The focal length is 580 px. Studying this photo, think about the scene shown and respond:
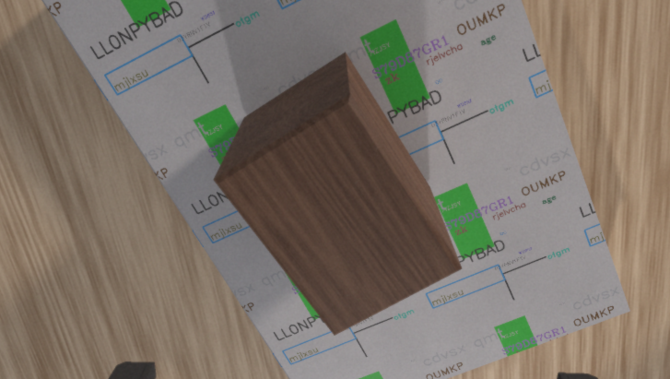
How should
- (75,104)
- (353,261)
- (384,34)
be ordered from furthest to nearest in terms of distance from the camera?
(75,104) → (384,34) → (353,261)

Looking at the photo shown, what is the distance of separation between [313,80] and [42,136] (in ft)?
0.435

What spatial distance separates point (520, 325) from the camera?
0.852 ft

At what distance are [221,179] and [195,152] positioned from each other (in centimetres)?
7.0

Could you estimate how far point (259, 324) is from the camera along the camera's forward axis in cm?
25.9

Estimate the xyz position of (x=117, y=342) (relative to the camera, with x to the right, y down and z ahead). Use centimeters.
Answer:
(-11.1, 7.8, 29.6)

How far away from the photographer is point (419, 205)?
0.543ft

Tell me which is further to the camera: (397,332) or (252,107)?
(397,332)

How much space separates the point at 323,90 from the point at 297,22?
4.5cm

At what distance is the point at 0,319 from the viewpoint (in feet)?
0.953

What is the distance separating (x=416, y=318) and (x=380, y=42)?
0.122 m

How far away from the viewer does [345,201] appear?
0.164 meters

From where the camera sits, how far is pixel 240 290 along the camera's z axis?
0.252 m

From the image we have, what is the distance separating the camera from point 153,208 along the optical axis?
266mm

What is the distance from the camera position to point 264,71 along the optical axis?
0.703 feet

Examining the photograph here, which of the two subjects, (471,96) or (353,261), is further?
(471,96)

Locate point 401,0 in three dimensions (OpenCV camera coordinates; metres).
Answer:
(0.023, -0.067, 0.205)

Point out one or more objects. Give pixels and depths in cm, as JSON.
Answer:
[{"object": "block", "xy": [337, 197], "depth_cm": 16.3}, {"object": "book", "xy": [435, 97], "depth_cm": 21.9}]
